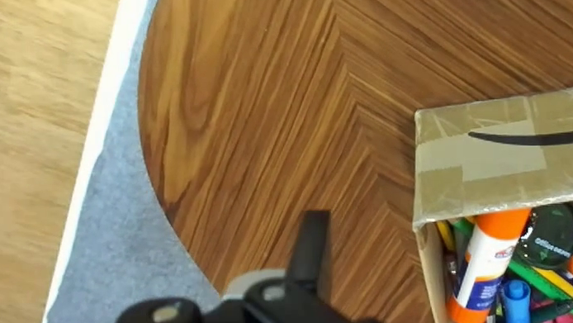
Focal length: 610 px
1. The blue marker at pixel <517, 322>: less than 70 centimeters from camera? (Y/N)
Y
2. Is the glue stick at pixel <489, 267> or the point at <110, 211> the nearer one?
Closer: the glue stick at pixel <489, 267>
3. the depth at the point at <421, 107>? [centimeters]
Depth: 39.2 centimeters.
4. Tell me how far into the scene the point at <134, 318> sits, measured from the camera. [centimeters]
Roughly 11.1 centimeters from the viewpoint.
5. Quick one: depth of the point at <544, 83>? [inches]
I'd say 14.4 inches.
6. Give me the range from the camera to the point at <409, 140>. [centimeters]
Around 41.0 centimeters.
